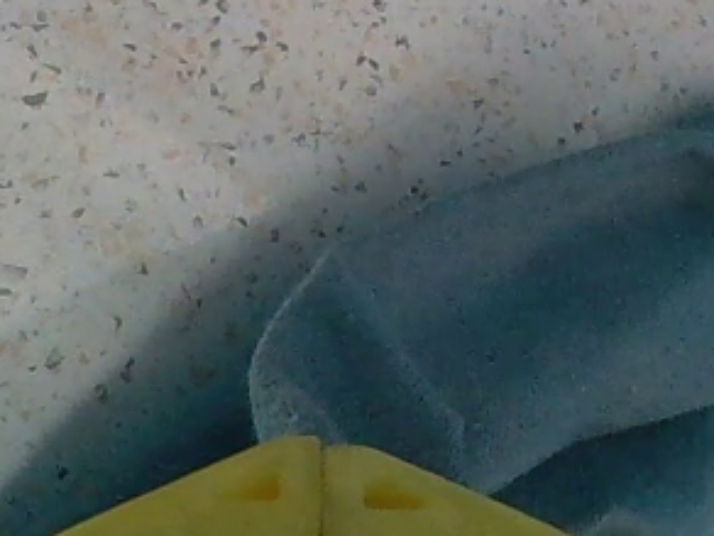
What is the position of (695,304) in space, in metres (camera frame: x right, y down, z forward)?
(0.076, 0.008, 0.219)

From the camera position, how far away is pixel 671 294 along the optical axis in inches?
8.50

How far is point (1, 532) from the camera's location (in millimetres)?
162

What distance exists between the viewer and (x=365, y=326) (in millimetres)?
180

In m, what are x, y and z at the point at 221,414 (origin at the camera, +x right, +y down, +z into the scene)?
(-0.026, 0.027, 0.183)

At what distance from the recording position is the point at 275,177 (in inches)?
7.41

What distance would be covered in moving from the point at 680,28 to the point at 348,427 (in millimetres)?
147

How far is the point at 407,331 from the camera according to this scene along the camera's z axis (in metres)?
0.19

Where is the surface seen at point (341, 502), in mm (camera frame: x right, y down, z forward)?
(-1, 19, 81)

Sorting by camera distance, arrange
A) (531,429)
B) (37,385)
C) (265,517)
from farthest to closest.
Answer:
1. (531,429)
2. (37,385)
3. (265,517)

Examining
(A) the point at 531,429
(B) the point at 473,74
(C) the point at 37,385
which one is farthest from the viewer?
(B) the point at 473,74

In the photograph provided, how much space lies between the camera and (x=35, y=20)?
163 mm

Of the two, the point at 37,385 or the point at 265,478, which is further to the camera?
the point at 37,385

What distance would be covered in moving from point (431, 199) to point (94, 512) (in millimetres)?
93

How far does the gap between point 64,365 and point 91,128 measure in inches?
1.66

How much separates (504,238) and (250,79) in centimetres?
6.2

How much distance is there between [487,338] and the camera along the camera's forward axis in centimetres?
19.4

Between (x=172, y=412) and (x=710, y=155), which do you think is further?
(x=710, y=155)

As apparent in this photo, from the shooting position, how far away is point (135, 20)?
0.567 feet

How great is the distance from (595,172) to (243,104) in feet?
0.27

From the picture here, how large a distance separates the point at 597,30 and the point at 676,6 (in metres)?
0.03

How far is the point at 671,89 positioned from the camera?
247 mm

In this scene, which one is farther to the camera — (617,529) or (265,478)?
(617,529)
